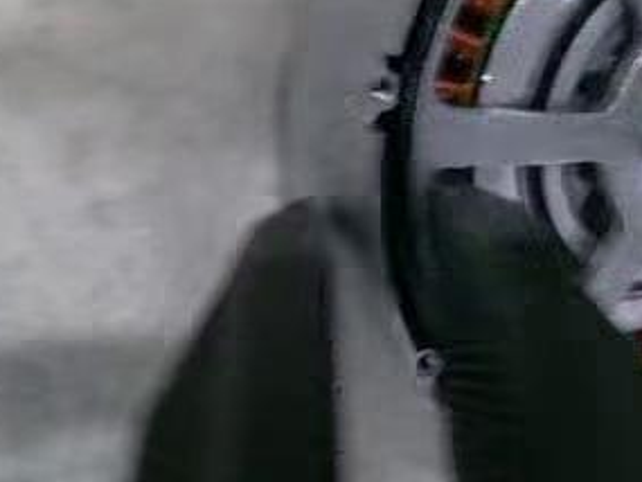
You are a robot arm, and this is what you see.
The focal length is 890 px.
**Question:** What is the true 3D distance from pixel [221, 147] to pixel [334, 181], in millimetres? Just the number.
**Answer:** 16

**Question:** Compute the depth of pixel [19, 424] in camera coordinates. (Unit: millimetres) Just the number.
**Answer:** 111

**Question:** Compute the depth of pixel [16, 251] in camera coordinates. (Unit: millimetres) Just the number.
**Answer:** 105

**Question:** From the camera, how far is pixel [372, 293], in millimetres? Just the number.
**Answer:** 110

**Question:** Could you check if pixel [206, 82] is closer to the camera than 49mm? True or false?
**Answer:** false

